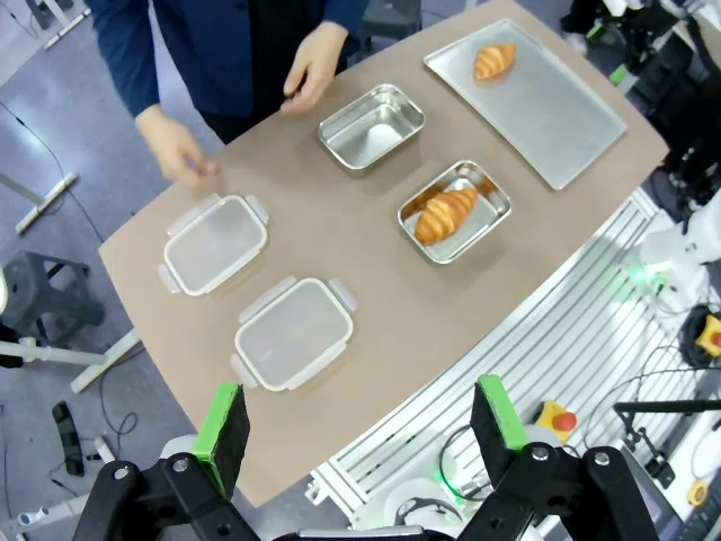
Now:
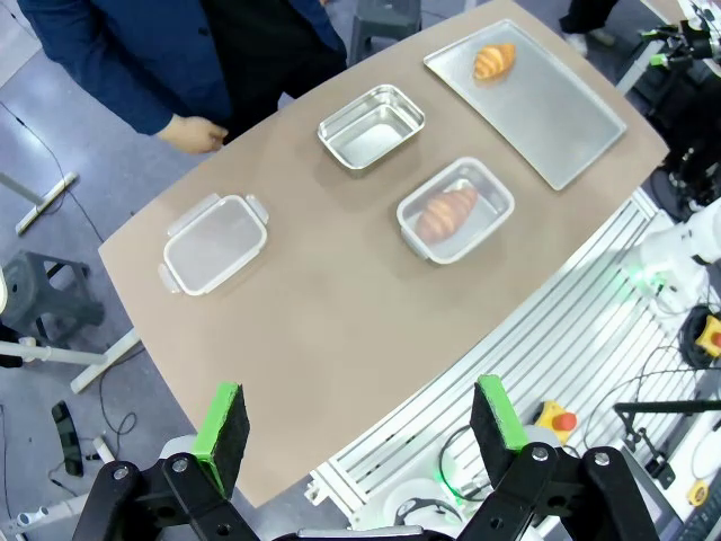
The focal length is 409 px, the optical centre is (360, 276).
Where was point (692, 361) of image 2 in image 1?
[692, 360]
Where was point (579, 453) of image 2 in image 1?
[579, 453]
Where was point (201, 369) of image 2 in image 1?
[201, 369]
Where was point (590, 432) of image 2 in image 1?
[590, 431]
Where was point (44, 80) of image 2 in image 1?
[44, 80]
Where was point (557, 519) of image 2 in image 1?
[557, 518]
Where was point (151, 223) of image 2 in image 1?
[151, 223]
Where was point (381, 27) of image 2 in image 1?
[381, 27]
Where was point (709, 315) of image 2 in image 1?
[709, 314]
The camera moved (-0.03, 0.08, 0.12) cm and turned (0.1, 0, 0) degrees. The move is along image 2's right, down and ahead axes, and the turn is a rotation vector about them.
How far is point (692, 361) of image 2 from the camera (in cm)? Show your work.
Match in image 1: (692, 360)
Lens distortion: too large to triangulate
Estimated depth: about 76.7 cm
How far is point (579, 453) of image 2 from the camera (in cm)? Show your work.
Match in image 1: (579, 453)
Lens distortion: too large to triangulate
Estimated depth: about 74.2 cm
